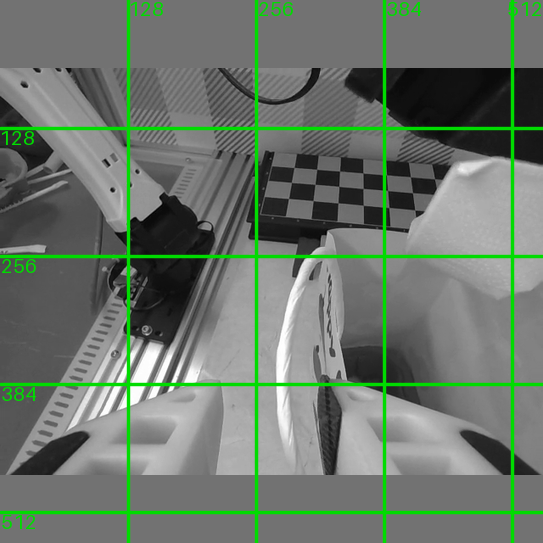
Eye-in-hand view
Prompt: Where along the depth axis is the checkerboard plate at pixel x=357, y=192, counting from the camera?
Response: 54.4 cm

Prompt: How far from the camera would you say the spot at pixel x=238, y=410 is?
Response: 39.7 cm

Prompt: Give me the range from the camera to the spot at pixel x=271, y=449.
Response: 37.2 cm

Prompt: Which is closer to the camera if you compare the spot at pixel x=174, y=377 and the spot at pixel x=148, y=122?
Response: the spot at pixel x=174, y=377

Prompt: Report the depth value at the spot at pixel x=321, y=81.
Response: 51.6 cm

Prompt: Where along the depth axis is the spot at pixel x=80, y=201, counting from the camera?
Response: 60.8 cm

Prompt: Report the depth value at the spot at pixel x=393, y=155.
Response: 59.2 cm

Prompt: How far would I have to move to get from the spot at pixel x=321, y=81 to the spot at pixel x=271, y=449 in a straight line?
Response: 52.2 cm

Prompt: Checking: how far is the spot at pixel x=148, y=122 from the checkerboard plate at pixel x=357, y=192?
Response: 43.2 cm

